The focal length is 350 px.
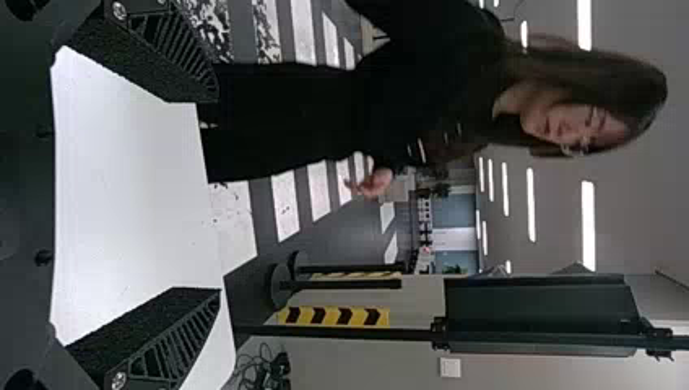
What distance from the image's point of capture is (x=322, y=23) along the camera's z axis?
3.998 m

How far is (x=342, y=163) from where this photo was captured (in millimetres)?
4397

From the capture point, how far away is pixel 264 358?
228.8 cm

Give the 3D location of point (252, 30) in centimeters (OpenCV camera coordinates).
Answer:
(-67.0, -112.7, 241.9)

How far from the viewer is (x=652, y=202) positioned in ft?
8.451

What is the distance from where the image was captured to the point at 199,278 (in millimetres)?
633

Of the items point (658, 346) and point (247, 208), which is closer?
point (658, 346)

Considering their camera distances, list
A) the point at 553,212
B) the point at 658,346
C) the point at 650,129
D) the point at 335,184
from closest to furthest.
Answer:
the point at 658,346 < the point at 650,129 < the point at 335,184 < the point at 553,212

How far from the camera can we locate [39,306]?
10.2 cm

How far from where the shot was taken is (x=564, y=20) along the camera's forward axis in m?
3.980

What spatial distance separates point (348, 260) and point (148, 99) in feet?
13.078

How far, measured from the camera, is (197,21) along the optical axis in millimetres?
1832

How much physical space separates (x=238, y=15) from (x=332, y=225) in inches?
88.61

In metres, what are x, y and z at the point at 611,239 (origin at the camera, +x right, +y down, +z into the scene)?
(2.401, 0.425, 3.209)

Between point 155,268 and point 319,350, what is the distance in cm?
215.1

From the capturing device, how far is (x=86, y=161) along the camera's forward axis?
17.47 inches

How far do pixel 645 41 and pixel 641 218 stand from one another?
52.03 inches

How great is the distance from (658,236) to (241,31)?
3238 mm

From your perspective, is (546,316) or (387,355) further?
(387,355)

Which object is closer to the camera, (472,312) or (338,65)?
(472,312)

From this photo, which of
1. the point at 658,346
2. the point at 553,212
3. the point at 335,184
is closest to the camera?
the point at 658,346

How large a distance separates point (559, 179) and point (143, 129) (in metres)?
4.964

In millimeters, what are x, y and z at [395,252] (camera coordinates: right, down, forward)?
(1106, 1437, 8570)
